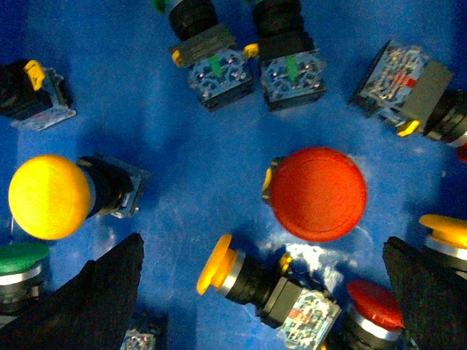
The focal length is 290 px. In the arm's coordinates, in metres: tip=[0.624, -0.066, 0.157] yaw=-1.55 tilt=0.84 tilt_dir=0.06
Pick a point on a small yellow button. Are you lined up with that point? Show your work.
Small yellow button: pixel (217, 265)
Spot straight below the gripper: (250, 254)
Offset right in the picture ≈ -0.018 m
Offset up in the picture ≈ -0.007 m
Picture right, in the arm's axes = (cos(yaw), sin(yaw)) = (cos(-1.55), sin(-1.55)) = (0.021, -1.000)
Picture up, in the arm's axes = (-sin(yaw), cos(yaw)) = (1.000, 0.021)
Move = offset right × picture right + offset up × picture up = -0.018 × (0.021, -1.000) + (-0.007) × (1.000, 0.021) = (-0.007, 0.018) m
Goal = tip + move = (0.624, -0.066) + (-0.007, 0.018) = (0.617, -0.048) m
Distance to move = √((-0.007)² + 0.018²) = 0.019 m
Lined up (within 0.02 m)? 0.019 < 0.02, so yes
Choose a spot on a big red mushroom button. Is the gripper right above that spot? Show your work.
Big red mushroom button: pixel (317, 194)
Spot straight below the gripper: (250, 254)
Offset right in the picture ≈ 0.023 m
Offset up in the picture ≈ 0.020 m
Picture right, in the arm's axes = (cos(yaw), sin(yaw)) = (cos(-1.55), sin(-1.55)) = (0.021, -1.000)
Picture up, in the arm's axes = (-sin(yaw), cos(yaw)) = (1.000, 0.021)
Move = offset right × picture right + offset up × picture up = 0.023 × (0.021, -1.000) + 0.020 × (1.000, 0.021) = (0.020, -0.023) m
Goal = tip + move = (0.624, -0.066) + (0.020, -0.023) = (0.644, -0.089) m
Distance to move = √(0.020² + (-0.023)²) = 0.030 m
Lined up (within 0.02 m)? 0.030 ≥ 0.02, so no
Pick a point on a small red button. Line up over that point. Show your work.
Small red button: pixel (374, 302)
Spot straight below the gripper: (250, 254)
Offset right in the picture ≈ 0.066 m
Offset up in the picture ≈ -0.025 m
Picture right, in the arm's axes = (cos(yaw), sin(yaw)) = (cos(-1.55), sin(-1.55)) = (0.021, -1.000)
Picture up, in the arm's axes = (-sin(yaw), cos(yaw)) = (1.000, 0.021)
Move = offset right × picture right + offset up × picture up = 0.066 × (0.021, -1.000) + (-0.025) × (1.000, 0.021) = (-0.024, -0.067) m
Goal = tip + move = (0.624, -0.066) + (-0.024, -0.067) = (0.600, -0.133) m
Distance to move = √((-0.024)² + (-0.067)²) = 0.071 m
Lined up already (within 0.02 m)? 0.071 ≥ 0.02, so no
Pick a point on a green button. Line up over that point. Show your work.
Green button: pixel (17, 256)
Spot straight below the gripper: (250, 254)
Offset right in the picture ≈ -0.143 m
Offset up in the picture ≈ -0.003 m
Picture right, in the arm's axes = (cos(yaw), sin(yaw)) = (cos(-1.55), sin(-1.55)) = (0.021, -1.000)
Picture up, in the arm's axes = (-sin(yaw), cos(yaw)) = (1.000, 0.021)
Move = offset right × picture right + offset up × picture up = -0.143 × (0.021, -1.000) + (-0.003) × (1.000, 0.021) = (-0.006, 0.143) m
Goal = tip + move = (0.624, -0.066) + (-0.006, 0.143) = (0.618, 0.077) m
Distance to move = √((-0.006)² + 0.143²) = 0.143 m
Lined up already (within 0.02 m)? 0.143 ≥ 0.02, so no
